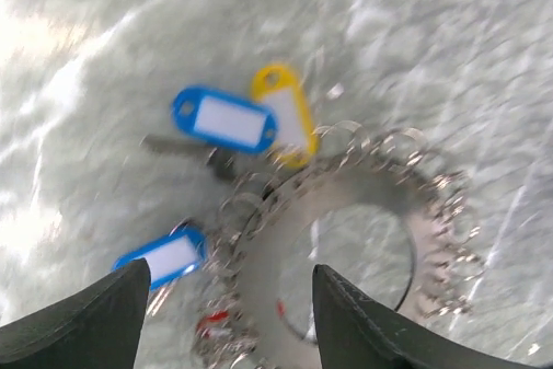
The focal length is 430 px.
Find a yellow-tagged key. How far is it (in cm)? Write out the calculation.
Position in the image: (277, 90)
Opposite edges: (267, 65), (303, 166)
Size in pixels = √((303 − 267)² + (166 − 65)²) = 107 px
Actual size ≈ 5.1 cm
Distance = focal length × actual size / size in pixels = 430 × 5.1 / 107 = 20.5 cm
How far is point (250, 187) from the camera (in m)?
0.211
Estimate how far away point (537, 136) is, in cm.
24.8
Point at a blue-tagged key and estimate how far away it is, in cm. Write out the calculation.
Position in the image: (221, 118)
Opposite edges: (174, 103), (275, 137)
Size in pixels = √((275 − 174)² + (137 − 103)²) = 107 px
Actual size ≈ 5.0 cm
Distance = focal length × actual size / size in pixels = 430 × 5.0 / 107 = 20.1 cm
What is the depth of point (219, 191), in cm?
20.7
